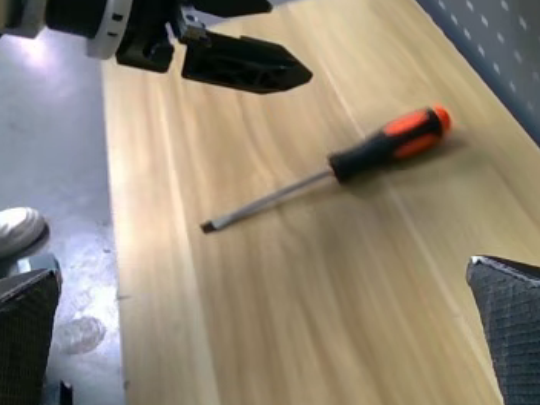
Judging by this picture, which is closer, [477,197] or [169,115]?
[477,197]

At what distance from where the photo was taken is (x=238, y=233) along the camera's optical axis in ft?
1.343

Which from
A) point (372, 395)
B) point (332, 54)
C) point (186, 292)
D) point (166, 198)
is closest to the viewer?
point (372, 395)

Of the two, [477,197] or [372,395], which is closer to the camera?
[372,395]

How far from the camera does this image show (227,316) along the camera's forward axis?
0.365 m

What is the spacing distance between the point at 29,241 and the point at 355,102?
3.541 ft

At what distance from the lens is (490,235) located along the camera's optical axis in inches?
14.51

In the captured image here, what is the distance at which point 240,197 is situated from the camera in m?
0.434

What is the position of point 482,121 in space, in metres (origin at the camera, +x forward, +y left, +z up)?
(0.435, -0.145, 0.055)

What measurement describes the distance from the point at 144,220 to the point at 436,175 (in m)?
0.203

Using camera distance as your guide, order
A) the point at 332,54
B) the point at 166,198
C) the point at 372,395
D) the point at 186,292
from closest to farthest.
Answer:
the point at 372,395 → the point at 186,292 → the point at 166,198 → the point at 332,54

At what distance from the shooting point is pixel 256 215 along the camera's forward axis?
417 mm

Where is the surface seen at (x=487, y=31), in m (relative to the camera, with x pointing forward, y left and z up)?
(0.460, -0.155, 0.123)

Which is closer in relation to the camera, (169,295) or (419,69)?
(169,295)

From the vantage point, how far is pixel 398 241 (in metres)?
0.380

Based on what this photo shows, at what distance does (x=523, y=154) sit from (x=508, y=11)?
97 mm

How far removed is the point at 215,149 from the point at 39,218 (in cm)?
102.9

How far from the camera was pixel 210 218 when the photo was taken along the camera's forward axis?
425 millimetres

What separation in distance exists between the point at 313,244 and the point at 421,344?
9.5 centimetres

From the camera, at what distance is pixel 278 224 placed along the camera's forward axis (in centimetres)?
40.8

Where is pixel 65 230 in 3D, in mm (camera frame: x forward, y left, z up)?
(1389, 482, -66)

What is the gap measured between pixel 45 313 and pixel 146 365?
0.274m

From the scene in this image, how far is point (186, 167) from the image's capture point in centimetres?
46.7
